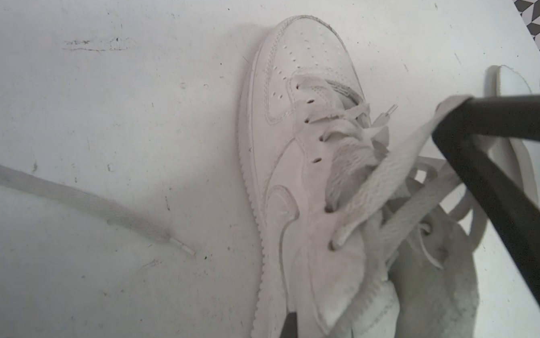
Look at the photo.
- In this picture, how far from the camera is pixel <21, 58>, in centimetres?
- 17.5 centimetres
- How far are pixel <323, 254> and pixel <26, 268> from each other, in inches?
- 6.1 inches
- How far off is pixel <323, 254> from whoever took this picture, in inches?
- 3.2 inches
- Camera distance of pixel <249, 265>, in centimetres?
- 17.8 centimetres
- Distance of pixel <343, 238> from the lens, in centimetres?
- 7.9 centimetres
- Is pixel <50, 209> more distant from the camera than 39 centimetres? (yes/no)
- No
